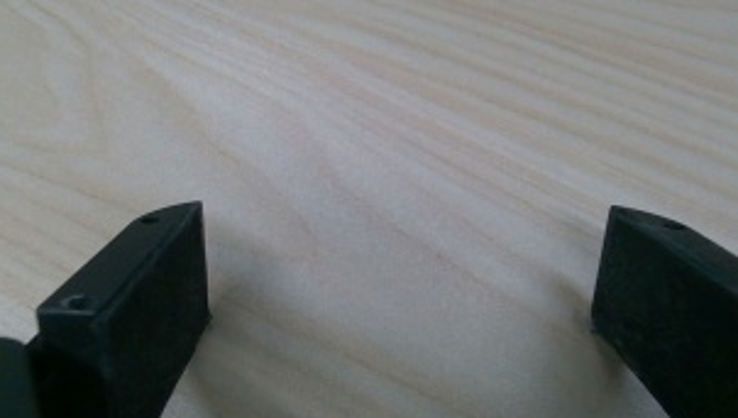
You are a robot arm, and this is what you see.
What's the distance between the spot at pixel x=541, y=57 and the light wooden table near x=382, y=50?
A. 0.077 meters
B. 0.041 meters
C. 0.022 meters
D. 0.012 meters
B

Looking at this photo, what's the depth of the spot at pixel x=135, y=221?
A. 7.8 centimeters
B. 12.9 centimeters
A

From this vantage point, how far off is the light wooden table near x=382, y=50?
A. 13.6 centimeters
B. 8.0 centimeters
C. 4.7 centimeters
A

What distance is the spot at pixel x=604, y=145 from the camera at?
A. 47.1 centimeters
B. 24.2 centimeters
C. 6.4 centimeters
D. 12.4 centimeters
D

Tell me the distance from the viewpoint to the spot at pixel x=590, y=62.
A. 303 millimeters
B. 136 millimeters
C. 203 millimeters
B

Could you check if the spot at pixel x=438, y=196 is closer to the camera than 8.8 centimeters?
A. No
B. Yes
A

